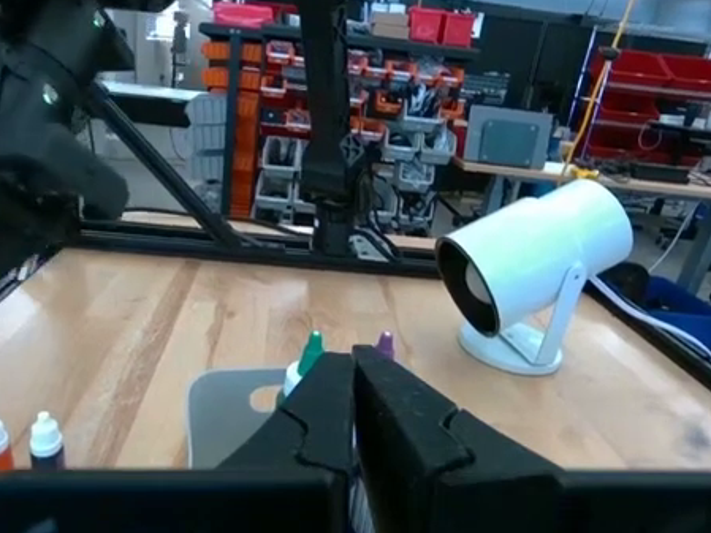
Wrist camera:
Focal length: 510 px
If I drew a straight line from pixel <369, 419> to pixel <700, 271>, how long would it be? (Unit: mm) 3270
Pixel <290, 84> is how far from the camera? (Unit: mm) 2182
What's the depth of pixel <97, 508> in this frame? (Unit: mm) 34
Which is farther from the spot the photo was taken from, pixel <369, 419> or pixel <700, 271>? pixel <700, 271>
What's the z-distance of pixel <35, 266> from the camera? (Unit: mm) 566
Judge whether pixel <135, 312> lies more than 400 millimeters away from the camera. Return a boolean. true
